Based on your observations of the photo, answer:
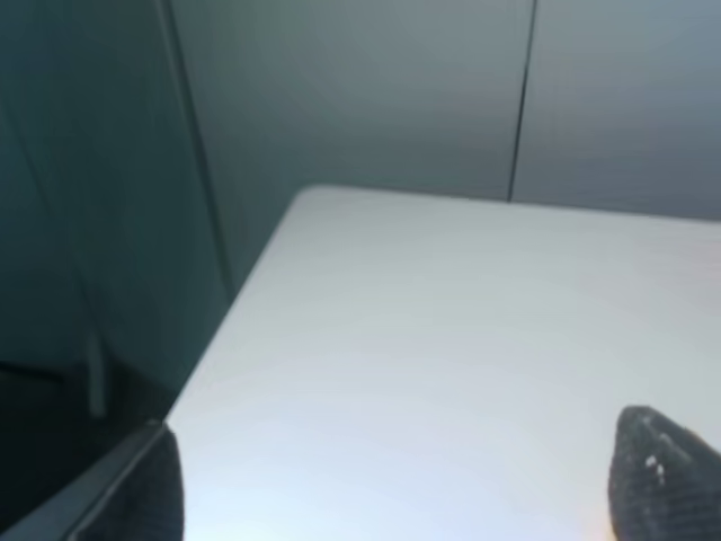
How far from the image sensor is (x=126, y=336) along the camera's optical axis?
4.173 ft

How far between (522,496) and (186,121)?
64.9 cm

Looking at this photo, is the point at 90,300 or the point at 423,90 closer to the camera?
the point at 423,90

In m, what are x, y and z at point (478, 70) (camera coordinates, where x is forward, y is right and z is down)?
(0.799, 0.138, -0.228)

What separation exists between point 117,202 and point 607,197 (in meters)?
0.705

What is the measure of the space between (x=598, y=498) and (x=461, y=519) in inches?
3.89

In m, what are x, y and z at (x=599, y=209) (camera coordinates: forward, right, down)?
(0.882, 0.308, -0.074)

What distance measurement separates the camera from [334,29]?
80.5 centimetres

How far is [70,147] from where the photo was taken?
0.993 metres

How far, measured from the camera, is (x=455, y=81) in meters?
0.813

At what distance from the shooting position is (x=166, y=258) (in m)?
1.099

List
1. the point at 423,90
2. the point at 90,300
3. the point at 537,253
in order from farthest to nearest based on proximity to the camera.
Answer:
the point at 90,300
the point at 423,90
the point at 537,253

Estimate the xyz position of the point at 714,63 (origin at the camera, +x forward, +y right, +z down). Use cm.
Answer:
(74.0, 38.0, -21.8)

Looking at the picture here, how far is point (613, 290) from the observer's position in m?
0.648

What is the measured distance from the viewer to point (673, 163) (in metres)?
0.827

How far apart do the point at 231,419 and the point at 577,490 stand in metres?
0.261

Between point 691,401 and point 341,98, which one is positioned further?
point 341,98

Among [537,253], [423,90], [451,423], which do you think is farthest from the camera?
[423,90]

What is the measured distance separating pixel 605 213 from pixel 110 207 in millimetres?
722

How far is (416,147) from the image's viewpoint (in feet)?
2.885

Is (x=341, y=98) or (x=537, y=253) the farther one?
(x=341, y=98)

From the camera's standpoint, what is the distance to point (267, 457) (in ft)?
1.670

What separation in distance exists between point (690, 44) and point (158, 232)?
0.762 meters
